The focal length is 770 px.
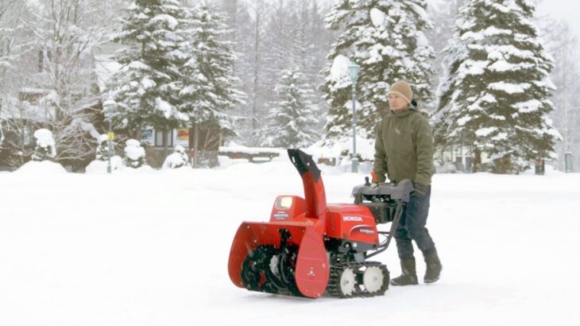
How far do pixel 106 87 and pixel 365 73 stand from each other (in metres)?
14.8

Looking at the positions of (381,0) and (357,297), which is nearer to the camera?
(357,297)

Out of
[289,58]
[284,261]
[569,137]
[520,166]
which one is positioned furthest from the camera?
[289,58]

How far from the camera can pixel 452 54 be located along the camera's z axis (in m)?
36.9

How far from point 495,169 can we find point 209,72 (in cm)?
2100

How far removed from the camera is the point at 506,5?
34.2 meters

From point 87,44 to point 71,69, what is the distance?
5.40 ft

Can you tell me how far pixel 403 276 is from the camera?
24.5ft

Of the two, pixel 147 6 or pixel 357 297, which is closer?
pixel 357 297

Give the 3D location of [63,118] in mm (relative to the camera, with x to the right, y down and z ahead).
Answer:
(-10913, -2122, 36969)

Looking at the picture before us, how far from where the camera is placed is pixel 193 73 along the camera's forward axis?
1834 inches

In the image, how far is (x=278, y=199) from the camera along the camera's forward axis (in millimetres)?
6734

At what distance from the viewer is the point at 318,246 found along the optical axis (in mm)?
6242

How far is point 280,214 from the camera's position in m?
6.63

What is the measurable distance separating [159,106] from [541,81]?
784 inches

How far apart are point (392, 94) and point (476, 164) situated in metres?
28.8

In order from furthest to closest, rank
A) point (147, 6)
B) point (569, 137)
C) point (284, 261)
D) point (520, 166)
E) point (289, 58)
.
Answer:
1. point (289, 58)
2. point (569, 137)
3. point (147, 6)
4. point (520, 166)
5. point (284, 261)

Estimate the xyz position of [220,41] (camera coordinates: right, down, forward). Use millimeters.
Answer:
(-4357, -7594, 48156)

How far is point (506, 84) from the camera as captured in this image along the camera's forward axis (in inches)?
1294

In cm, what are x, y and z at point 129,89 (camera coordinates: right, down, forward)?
(-862, -394, 4116)

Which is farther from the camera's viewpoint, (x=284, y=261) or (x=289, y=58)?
(x=289, y=58)

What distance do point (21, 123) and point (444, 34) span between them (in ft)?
142

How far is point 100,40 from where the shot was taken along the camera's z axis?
1566 inches
